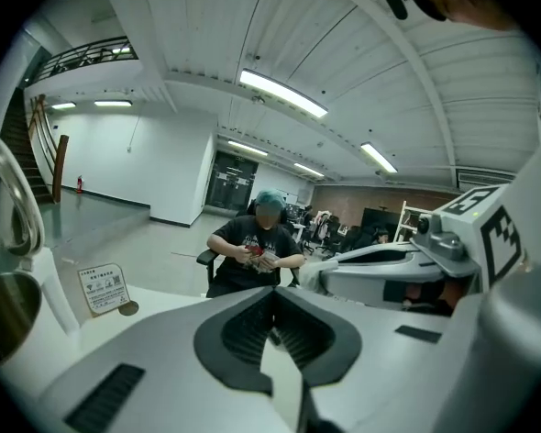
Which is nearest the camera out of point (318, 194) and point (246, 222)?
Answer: Point (246, 222)
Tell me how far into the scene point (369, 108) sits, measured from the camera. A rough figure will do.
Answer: 1.5 m
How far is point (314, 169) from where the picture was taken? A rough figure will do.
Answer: 4.5 m
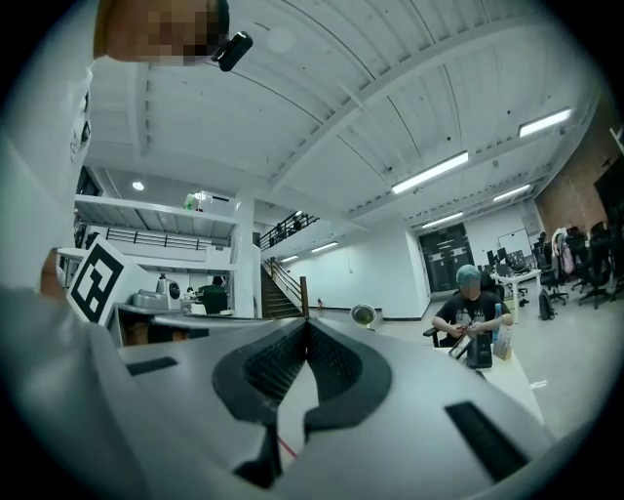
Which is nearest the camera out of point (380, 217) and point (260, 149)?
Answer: Point (260, 149)
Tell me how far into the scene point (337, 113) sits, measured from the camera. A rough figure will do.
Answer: 1.2 m
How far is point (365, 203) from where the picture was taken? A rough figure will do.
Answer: 3.1 m
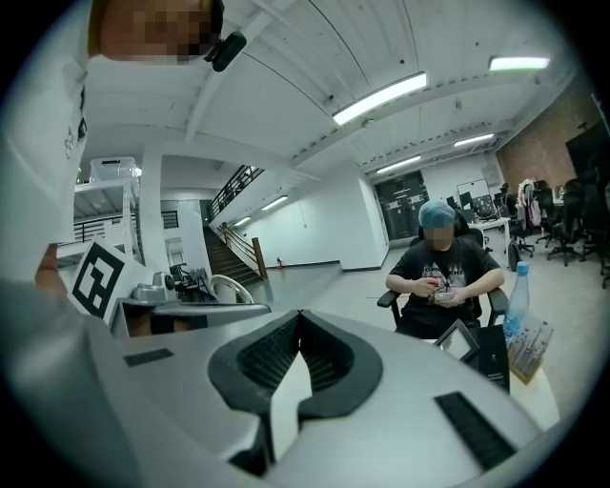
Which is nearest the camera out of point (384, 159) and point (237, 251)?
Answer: Point (384, 159)
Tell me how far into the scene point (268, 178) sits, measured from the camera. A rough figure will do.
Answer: 3.4 m
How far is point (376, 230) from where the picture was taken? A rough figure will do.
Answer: 3.7 m
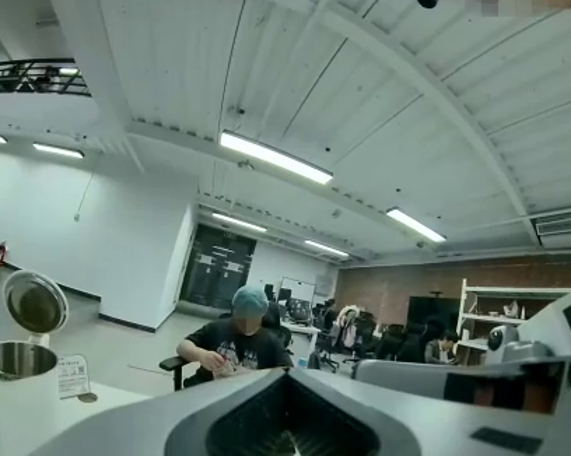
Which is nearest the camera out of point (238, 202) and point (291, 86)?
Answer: Point (291, 86)
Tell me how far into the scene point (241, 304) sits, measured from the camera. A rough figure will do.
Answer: 1.1 m
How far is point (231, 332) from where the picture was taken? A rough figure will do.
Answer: 1.1 m
